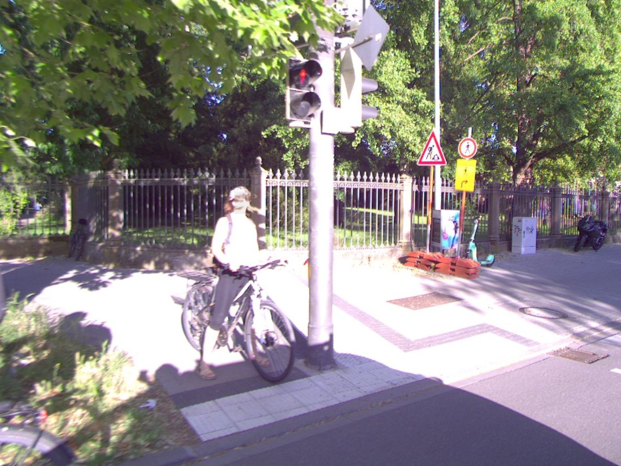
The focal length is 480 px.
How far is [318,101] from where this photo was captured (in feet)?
14.7

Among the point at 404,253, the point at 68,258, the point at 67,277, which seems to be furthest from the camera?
the point at 68,258

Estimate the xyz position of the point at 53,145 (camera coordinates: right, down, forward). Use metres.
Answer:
(-9.84, -3.27, 19.09)

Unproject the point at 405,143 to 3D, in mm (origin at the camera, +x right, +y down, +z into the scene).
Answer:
(3020, -2743, 14839)

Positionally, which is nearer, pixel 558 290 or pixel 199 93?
pixel 199 93

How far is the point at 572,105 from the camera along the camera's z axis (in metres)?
13.9

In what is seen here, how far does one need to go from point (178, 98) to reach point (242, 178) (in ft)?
16.6

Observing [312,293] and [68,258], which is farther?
[68,258]

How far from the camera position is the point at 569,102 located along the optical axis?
13746 mm

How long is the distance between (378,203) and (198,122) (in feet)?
20.4

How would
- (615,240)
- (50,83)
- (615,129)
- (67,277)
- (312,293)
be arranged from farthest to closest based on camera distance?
(615,240)
(615,129)
(67,277)
(312,293)
(50,83)

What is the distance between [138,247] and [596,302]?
9226 millimetres

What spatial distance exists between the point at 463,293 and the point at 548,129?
17.5m

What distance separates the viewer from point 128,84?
4998 millimetres

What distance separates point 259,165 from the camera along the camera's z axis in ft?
96.3

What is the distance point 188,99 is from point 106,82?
0.83 metres

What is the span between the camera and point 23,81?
457cm

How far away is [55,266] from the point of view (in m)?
11.4

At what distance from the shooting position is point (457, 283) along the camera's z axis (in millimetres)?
8846

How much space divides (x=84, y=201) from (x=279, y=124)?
5.62 metres

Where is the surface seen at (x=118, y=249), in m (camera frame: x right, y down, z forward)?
(-4.33, 0.36, 11.23)

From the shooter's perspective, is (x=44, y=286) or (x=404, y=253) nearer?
(x=44, y=286)

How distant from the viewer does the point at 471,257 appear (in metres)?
10.3
